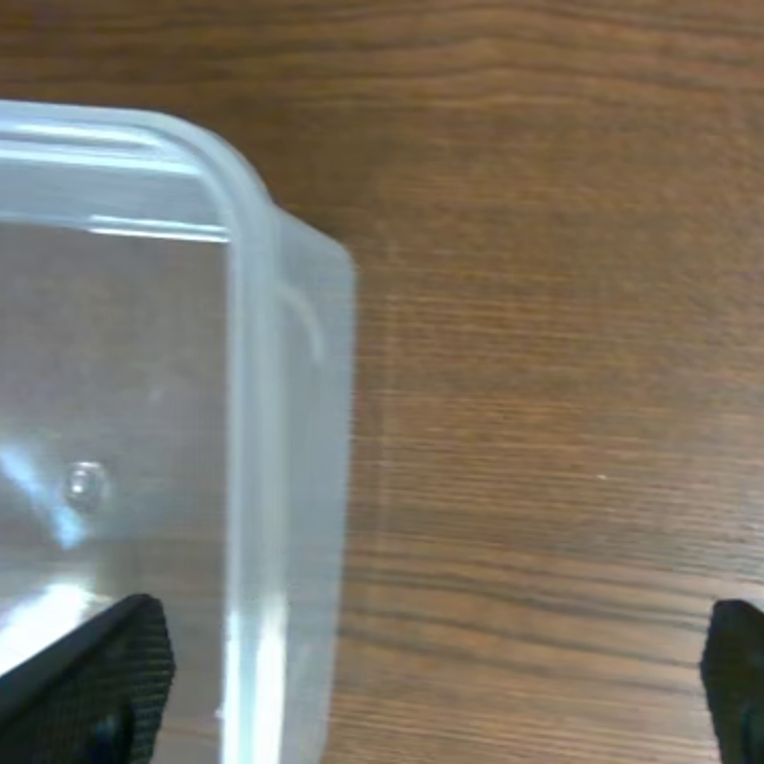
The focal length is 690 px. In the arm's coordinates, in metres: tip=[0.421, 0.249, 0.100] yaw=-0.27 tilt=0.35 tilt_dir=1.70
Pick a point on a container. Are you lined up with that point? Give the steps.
Container: pixel (56, 310)
Going straight down, the gripper lands at: (482, 459)
Offset right in the picture ≈ -0.135 m
Offset up in the picture ≈ 0.043 m
Picture right, in the arm's axes = (cos(yaw), sin(yaw)) = (cos(-0.27), sin(-0.27)) = (0.964, -0.267)
Picture up, in the arm's axes = (-sin(yaw), cos(yaw)) = (0.267, 0.964)
Move = offset right · picture right + offset up · picture up = -0.135 · (0.964, -0.267) + 0.043 · (0.267, 0.964) = (-0.119, 0.077) m
Target = tip + move = (0.421, 0.249) + (-0.119, 0.077) = (0.302, 0.326) m
Length of the move = √((-0.119)² + 0.077²) = 0.142 m
Lined up (within 0.02 m)? 0.142 ≥ 0.02, so no
